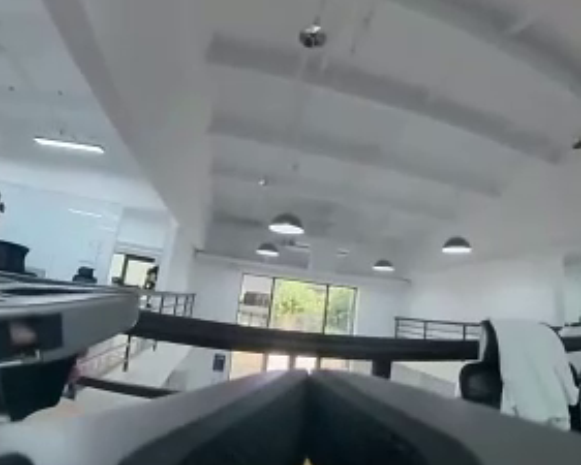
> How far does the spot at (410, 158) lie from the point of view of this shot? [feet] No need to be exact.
15
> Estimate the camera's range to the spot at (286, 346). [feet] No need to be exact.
3
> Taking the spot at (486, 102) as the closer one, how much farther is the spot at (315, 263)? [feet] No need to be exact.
11
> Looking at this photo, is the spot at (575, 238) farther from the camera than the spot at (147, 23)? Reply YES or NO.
YES.
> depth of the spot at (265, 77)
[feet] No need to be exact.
11
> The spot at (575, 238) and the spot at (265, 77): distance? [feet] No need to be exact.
15
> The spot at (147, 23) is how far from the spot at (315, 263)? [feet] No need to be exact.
18
